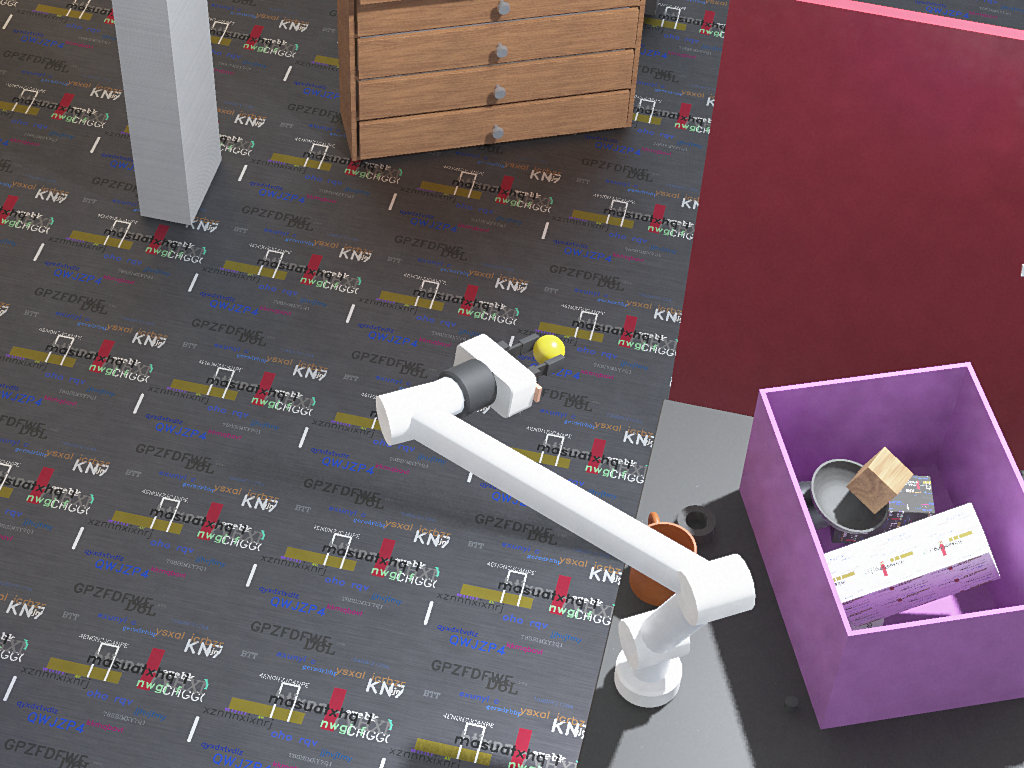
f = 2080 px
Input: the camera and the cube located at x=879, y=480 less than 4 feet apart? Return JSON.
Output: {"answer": false}
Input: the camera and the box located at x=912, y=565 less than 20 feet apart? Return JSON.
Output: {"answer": true}
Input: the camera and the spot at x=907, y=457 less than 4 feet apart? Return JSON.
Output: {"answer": false}
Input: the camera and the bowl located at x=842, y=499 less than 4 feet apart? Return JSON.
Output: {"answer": false}
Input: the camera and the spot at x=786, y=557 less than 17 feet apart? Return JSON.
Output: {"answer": true}
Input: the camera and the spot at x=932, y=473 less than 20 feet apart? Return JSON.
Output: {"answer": true}
